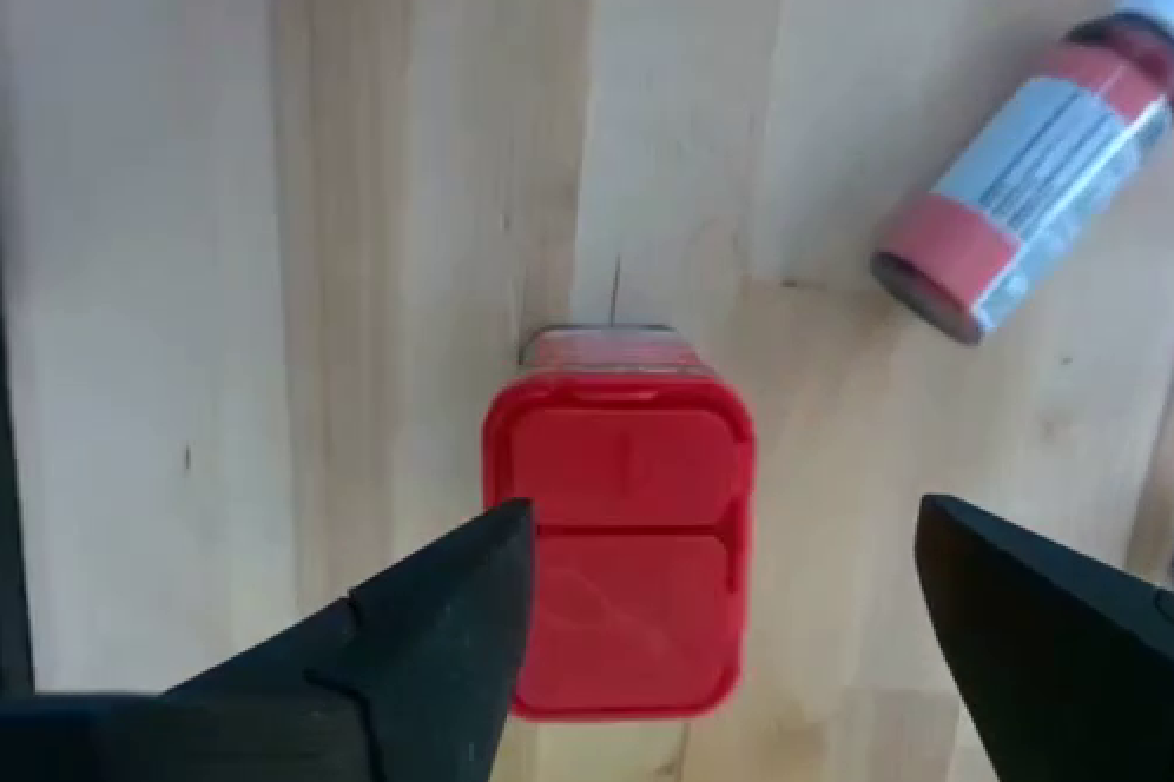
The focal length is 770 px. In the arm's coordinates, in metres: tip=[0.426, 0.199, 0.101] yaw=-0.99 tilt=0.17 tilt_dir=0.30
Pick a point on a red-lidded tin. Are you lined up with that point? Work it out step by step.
Red-lidded tin: pixel (616, 427)
Where the gripper would land: (726, 485)
Error right in the image ~ -0.019 m
Error up in the image ~ 0.011 m
Image right, in the arm's axes = (cos(yaw), sin(yaw)) = (cos(-0.99), sin(-0.99)) = (0.549, -0.836)
Image up, in the arm's axes = (-sin(yaw), cos(yaw)) = (0.836, 0.549)
Move = error right * image right + error up * image up = -0.019 * (0.549, -0.836) + 0.011 * (0.836, 0.549) = (-0.001, 0.022) m
Target = tip + move = (0.426, 0.199) + (-0.001, 0.022) = (0.425, 0.221) m
Distance to move = sqrt((-0.001)**2 + 0.022**2) = 0.022 m
Lined up (within 0.02 m)? 0.022 >= 0.02, so no
